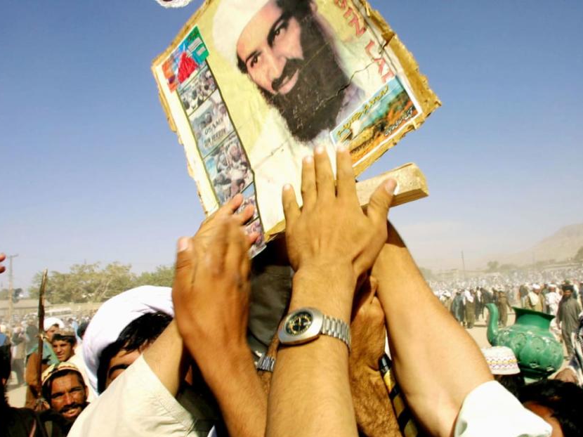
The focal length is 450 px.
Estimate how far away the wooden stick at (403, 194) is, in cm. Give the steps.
Opposite edges: (265, 233), (426, 179)
Actual size ≈ 41.0 cm
Size in pixels = √((426 − 265)² + (233 − 179)²) = 170 px
Distance from the camera = focal length × actual size / size in pixels = 450 × 41.0 / 170 = 108.5 cm
